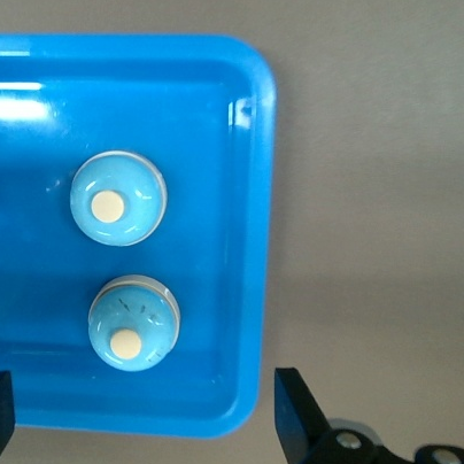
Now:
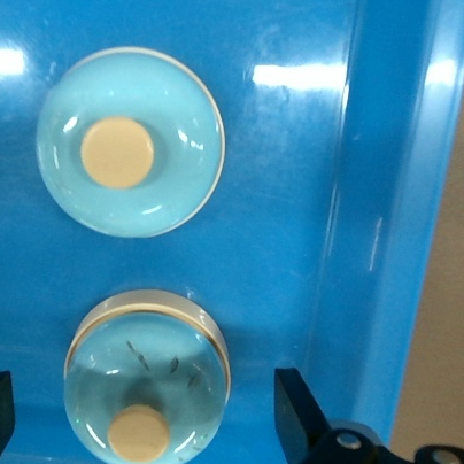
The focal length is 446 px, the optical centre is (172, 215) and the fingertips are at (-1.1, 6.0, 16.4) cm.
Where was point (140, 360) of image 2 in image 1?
[125, 307]
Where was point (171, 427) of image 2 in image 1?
[143, 341]
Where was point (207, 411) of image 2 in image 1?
[162, 333]
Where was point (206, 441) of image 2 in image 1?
[163, 351]
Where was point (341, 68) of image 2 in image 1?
[223, 150]
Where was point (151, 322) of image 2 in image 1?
[130, 289]
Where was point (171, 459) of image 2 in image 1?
[145, 361]
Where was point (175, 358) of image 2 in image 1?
[143, 306]
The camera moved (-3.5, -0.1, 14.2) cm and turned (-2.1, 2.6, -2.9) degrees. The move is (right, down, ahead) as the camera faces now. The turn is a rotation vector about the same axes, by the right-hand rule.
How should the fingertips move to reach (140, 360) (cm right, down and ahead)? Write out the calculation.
In image 1: (125, 307)
Lens distortion: small
With the camera's turn undone = (125, 307) rotated by (2.1, -2.6, 2.9) degrees = (101, 288)
Parallax in y = 288 - 360 = -72 px
Pixels from centre = 288 - 215 = 73 px
Depth = (focal length * move down - pixels from centre * move ahead) / parallax = (446 * (-0.1) - 73 * 14.2) / (-72) = (-44.6 - 1036.6) / (-72) = -1081.2 / (-72) = 15.0 cm
Right of the camera = (x - centre x) * depth / focal length = (140 - 172) * 15.0 / 446 = -1.1 cm
Down from the camera = (y - centre y) * depth / focal length = (360 - 215) * 15.0 / 446 = 4.9 cm
Offset = (right, down, depth) - fingertips = (-1.1, 4.9, 15.0) - (-1.1, 6.0, 16.4) = (0.0, -1.1, -1.4) cm
Between the fingers? maybe
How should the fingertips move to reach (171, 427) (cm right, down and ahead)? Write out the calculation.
In image 1: (143, 341)
Lens distortion: small
With the camera's turn undone = (143, 341) rotated by (2.1, -2.6, 2.9) degrees = (117, 322)
Parallax in y = 322 - 427 = -105 px
Pixels from centre = 322 - 215 = 107 px
Depth = (focal length * move down - pixels from centre * move ahead) / parallax = (446 * (-0.1) - 107 * 14.2) / (-105) = (-44.6 - 1519.4) / (-105) = -1564 / (-105) = 14.9 cm
Right of the camera = (x - centre x) * depth / focal length = (171 - 172) * 14.9 / 446 = 0.0 cm
Down from the camera = (y - centre y) * depth / focal length = (427 - 215) * 14.9 / 446 = 7.1 cm
Offset = (right, down, depth) - fingertips = (0.0, 7.1, 14.9) - (-1.1, 6.0, 16.4) = (1.1, 1.1, -1.5) cm
Between the fingers? maybe
